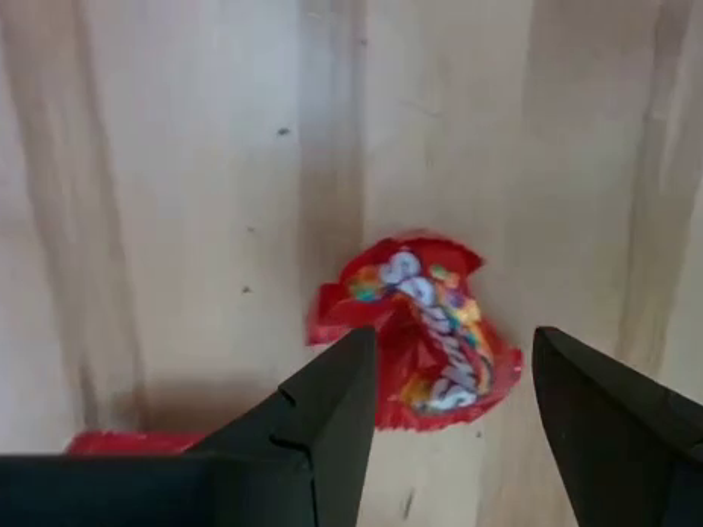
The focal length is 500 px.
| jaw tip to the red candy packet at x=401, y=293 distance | 28 mm |
